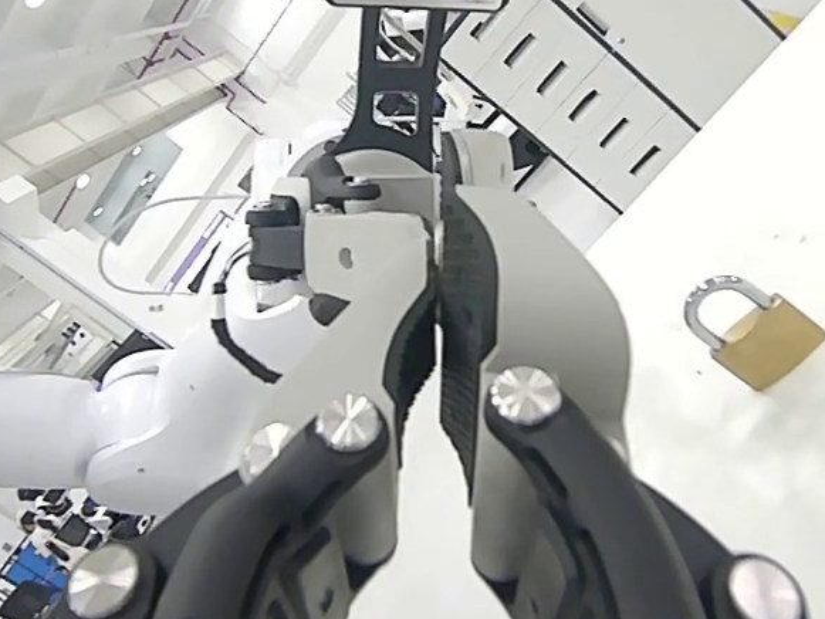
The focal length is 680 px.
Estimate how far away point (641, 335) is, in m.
0.47
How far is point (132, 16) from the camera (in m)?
5.49
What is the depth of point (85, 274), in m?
4.52
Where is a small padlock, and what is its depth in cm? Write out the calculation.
Pixel: (776, 334)
Edges: (721, 364), (774, 295)
Size in the image = sqrt((774 - 721)^2 + (364 - 295)^2) = 87 px
Actual size: about 4.2 cm
Depth = focal length * actual size / size in the image = 680 * 4.2 / 87 = 32.8 cm
